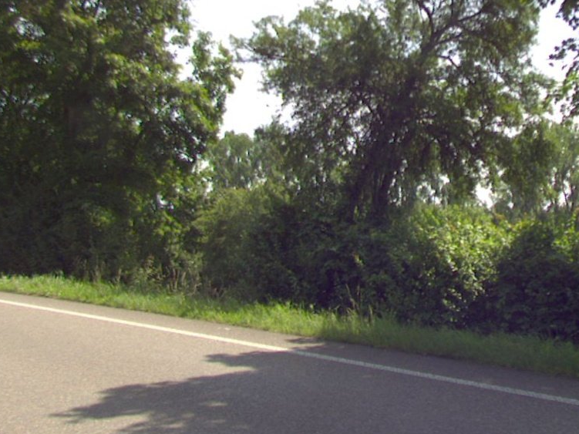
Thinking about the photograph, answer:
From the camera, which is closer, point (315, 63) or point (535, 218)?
point (535, 218)

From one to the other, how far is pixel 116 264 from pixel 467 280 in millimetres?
9101

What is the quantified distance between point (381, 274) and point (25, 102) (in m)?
12.4

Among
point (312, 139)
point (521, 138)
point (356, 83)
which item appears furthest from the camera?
point (521, 138)

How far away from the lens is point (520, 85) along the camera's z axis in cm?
1396

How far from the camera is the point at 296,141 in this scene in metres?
13.5

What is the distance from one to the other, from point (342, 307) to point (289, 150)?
382cm

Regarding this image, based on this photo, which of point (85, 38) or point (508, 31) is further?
point (85, 38)

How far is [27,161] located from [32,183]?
0.74 meters

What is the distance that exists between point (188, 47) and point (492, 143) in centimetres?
877

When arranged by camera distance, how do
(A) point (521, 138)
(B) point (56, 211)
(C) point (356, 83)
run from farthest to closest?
1. (B) point (56, 211)
2. (A) point (521, 138)
3. (C) point (356, 83)

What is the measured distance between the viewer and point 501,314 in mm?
9689

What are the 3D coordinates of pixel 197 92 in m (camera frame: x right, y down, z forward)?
(-1.96, -2.64, 17.00)

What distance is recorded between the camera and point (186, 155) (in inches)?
735

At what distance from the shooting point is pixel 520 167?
14.9 meters

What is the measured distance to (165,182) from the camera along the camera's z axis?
19097 mm

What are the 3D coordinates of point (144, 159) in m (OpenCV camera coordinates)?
(-3.54, -1.38, 19.58)

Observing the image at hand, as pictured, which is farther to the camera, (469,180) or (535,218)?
(469,180)

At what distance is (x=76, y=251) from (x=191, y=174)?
2.90 metres

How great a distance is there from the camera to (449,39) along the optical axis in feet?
44.1

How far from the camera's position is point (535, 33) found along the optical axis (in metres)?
12.7

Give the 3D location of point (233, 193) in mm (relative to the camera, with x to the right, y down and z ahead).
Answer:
(-3113, -1322, 44753)

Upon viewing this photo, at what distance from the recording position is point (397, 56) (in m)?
13.4
